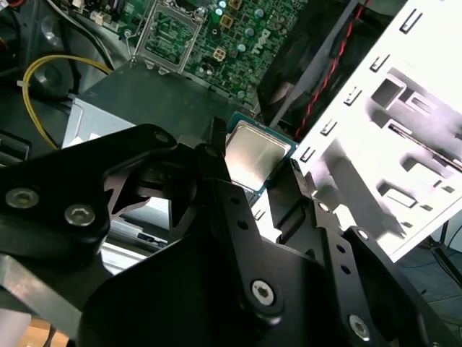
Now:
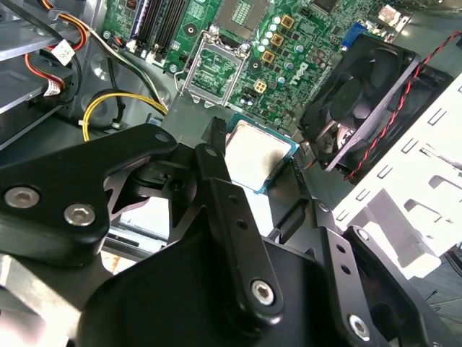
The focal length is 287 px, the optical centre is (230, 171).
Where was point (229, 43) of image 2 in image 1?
[184, 6]
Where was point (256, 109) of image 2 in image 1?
[218, 80]
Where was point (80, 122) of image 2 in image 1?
[19, 83]
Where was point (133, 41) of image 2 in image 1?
[80, 0]
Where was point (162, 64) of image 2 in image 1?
[115, 29]
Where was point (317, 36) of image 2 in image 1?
[278, 0]
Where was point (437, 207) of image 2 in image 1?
[412, 191]
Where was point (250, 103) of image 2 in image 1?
[209, 72]
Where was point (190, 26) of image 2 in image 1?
out of view
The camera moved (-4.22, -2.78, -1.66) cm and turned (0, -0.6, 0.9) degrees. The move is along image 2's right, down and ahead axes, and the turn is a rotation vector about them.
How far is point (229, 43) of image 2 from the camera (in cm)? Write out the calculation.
Match in image 1: (184, 6)
Lens distortion: small
With the camera's turn undone = (184, 6) rotated by (0, 0.6, -0.9) degrees = (184, 7)
Parallax in x = 184 − 229 = -45 px
Pixels from centre = 184 − 230 = -46 px
Depth = (focal length × move right − pixels from centre × move ahead) ÷ parallax = (287 × (-4.22) − (-46) × (-1.66)) ÷ (-45) = (-1211.14 − 76.36) ÷ (-45) = -1287.5 ÷ (-45) = 28.6 cm
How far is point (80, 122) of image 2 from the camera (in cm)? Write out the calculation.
Match in image 1: (19, 83)
Lens distortion: small
With the camera's turn undone = (19, 83) rotated by (0, 0.6, -0.9) degrees = (22, 87)
Parallax in x = 22 − 80 = -58 px
Pixels from centre = 22 − 230 = -208 px
Depth = (focal length × move right − pixels from centre × move ahead) ÷ parallax = (287 × (-4.22) − (-208) × (-1.66)) ÷ (-58) = (-1211.14 − 345.28) ÷ (-58) = -1556.42 ÷ (-58) = 26.8 cm
